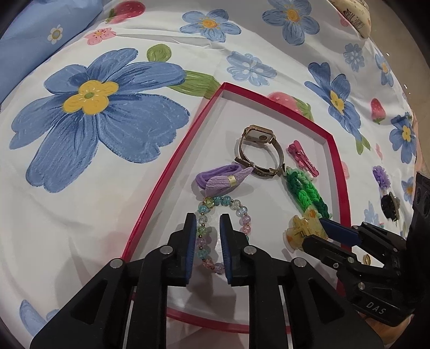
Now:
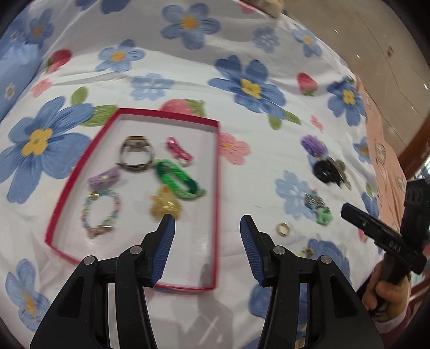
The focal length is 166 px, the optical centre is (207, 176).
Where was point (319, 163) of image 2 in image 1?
[386, 198]
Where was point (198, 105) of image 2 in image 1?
[306, 108]
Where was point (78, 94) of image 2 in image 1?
[156, 50]
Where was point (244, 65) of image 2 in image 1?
[333, 76]
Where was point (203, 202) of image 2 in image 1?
hidden
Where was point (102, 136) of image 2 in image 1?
[207, 112]
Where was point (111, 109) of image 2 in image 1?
[209, 80]
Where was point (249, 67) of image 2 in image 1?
[336, 80]
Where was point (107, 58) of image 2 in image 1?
[194, 22]
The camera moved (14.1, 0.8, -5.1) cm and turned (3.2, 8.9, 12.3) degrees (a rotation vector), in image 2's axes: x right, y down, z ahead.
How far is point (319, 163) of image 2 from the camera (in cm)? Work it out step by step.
In image 1: (386, 198)
Lens distortion: too large to triangulate
Estimated depth ≈ 34.1 cm
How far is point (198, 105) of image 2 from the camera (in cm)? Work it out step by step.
In image 1: (306, 108)
Lens distortion: too large to triangulate
Estimated depth ≈ 35.5 cm
